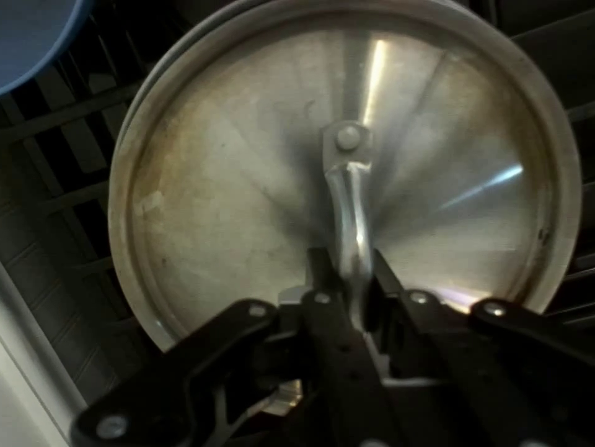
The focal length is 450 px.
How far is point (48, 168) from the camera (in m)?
0.307
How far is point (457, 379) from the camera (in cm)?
8.8
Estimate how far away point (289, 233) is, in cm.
18.1
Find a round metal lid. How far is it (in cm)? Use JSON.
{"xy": [288, 67], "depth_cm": 16.7}
